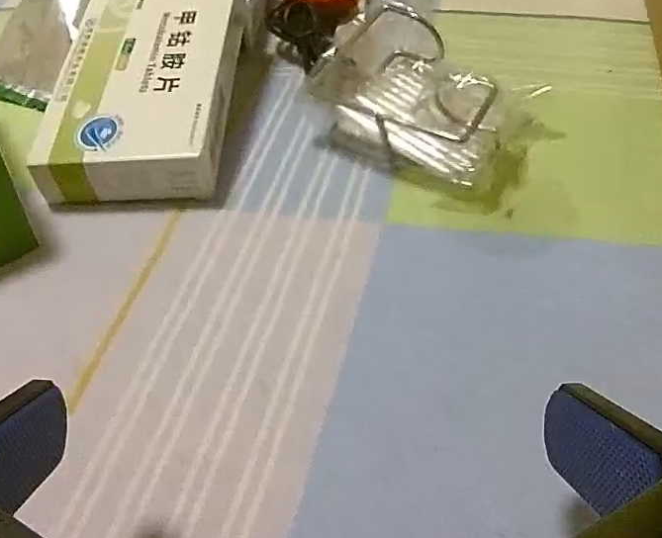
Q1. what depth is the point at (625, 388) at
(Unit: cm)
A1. Maybe 20 centimetres.

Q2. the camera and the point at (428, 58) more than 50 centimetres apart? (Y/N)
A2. N

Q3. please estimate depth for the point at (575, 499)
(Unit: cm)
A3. It's roughly 18 centimetres from the lens.

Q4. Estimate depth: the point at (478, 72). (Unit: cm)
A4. The depth is 32 centimetres.

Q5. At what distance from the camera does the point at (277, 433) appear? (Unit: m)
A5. Somewhere near 0.20 metres.

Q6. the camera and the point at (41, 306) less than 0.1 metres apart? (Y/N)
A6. N

